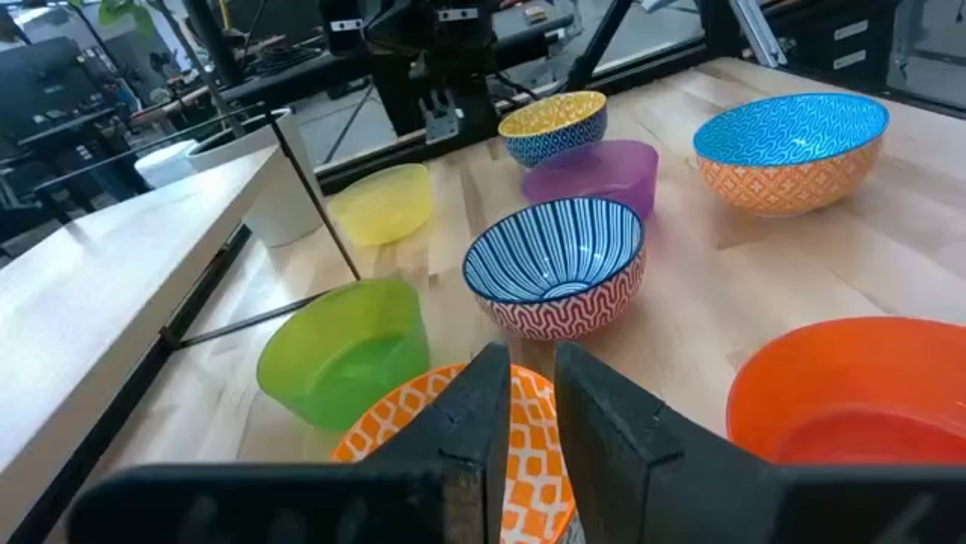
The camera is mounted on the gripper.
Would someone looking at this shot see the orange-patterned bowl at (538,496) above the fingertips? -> no
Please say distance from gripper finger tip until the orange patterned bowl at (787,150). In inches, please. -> 15.2
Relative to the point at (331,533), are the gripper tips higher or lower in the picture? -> higher
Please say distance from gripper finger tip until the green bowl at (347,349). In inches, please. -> 12.2
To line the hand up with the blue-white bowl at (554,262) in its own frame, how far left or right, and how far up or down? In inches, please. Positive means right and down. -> (1.5, 2.4)
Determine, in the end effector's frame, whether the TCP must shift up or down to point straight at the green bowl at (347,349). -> down
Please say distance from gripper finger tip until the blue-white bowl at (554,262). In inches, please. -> 10.3
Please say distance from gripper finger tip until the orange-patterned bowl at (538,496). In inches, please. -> 5.3
